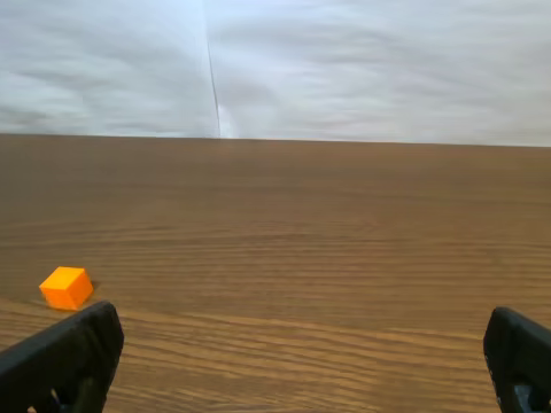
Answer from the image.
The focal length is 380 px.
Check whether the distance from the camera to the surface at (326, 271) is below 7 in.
no
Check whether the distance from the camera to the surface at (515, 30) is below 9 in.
no
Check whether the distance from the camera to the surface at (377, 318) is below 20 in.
yes
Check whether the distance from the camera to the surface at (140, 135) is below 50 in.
yes
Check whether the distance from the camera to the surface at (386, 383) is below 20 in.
yes
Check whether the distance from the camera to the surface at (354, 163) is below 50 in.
yes
